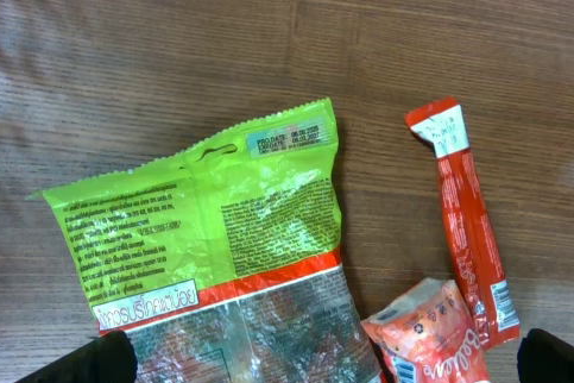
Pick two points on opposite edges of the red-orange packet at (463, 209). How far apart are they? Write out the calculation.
True span ≈ 15.1 cm
Edges: (430, 104), (505, 340)
Span in pixels = √((505 - 430)² + (340 - 104)²) = 248 px
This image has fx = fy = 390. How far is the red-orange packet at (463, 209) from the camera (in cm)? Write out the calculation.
Depth = focal length · true span / span in pixels = 390 · 15.1 / 248 = 23.7 cm
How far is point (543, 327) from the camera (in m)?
0.25
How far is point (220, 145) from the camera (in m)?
0.18
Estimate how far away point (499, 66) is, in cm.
24.0
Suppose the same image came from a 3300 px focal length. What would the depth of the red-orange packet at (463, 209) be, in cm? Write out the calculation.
Depth = focal length · true span / span in pixels = 3300 · 15.1 / 248 = 200.9 cm
